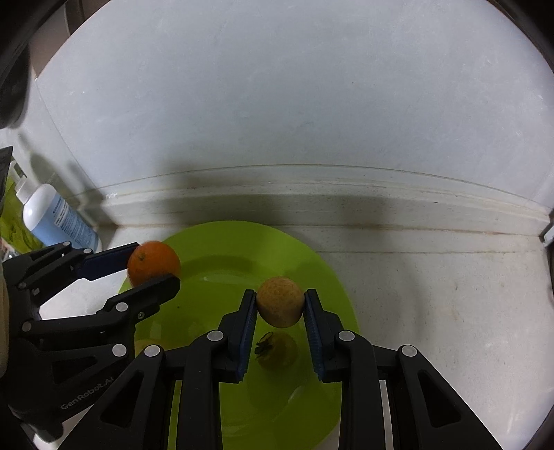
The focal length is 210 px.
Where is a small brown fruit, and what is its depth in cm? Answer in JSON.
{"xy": [279, 299], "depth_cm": 10.7}
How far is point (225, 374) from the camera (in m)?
0.06
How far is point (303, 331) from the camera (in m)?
0.15
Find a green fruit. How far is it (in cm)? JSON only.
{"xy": [276, 350], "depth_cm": 12.6}
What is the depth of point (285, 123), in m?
0.14
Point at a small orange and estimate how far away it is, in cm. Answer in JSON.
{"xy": [152, 260], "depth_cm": 12.6}
